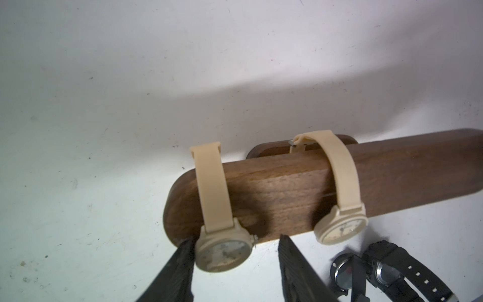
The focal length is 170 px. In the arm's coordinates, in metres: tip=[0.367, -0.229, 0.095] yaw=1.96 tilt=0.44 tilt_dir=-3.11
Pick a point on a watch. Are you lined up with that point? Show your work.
Watch: pixel (223, 252)
Where the gripper would land: (238, 244)
Error right in the image ~ -0.010 m
Error up in the image ~ 0.003 m
Image right, in the arm's axes = (cos(yaw), sin(yaw)) = (cos(1.96), sin(1.96)) = (-0.379, 0.925)
Image up, in the arm's axes = (-sin(yaw), cos(yaw)) = (-0.925, -0.379)
Move = error right * image right + error up * image up = -0.010 * (-0.379, 0.925) + 0.003 * (-0.925, -0.379) = (0.001, -0.010) m
Goal = tip + move = (0.367, -0.229) + (0.001, -0.010) = (0.368, -0.239) m
Distance to move = sqrt(0.001**2 + (-0.010)**2) = 0.010 m
Lined up (within 0.02 m)? 0.010 < 0.02, so yes
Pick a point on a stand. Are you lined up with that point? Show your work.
Stand: pixel (282, 193)
Where the gripper would land: (238, 244)
Error right in the image ~ 0.024 m
Error up in the image ~ 0.027 m
Image right, in the arm's axes = (cos(yaw), sin(yaw)) = (cos(1.96), sin(1.96)) = (-0.379, 0.925)
Image up, in the arm's axes = (-sin(yaw), cos(yaw)) = (-0.925, -0.379)
Move = error right * image right + error up * image up = 0.024 * (-0.379, 0.925) + 0.027 * (-0.925, -0.379) = (-0.034, 0.012) m
Goal = tip + move = (0.367, -0.229) + (-0.034, 0.012) = (0.333, -0.217) m
Distance to move = sqrt((-0.034)**2 + 0.012**2) = 0.036 m
Lined up (within 0.02 m)? 0.036 >= 0.02, so no
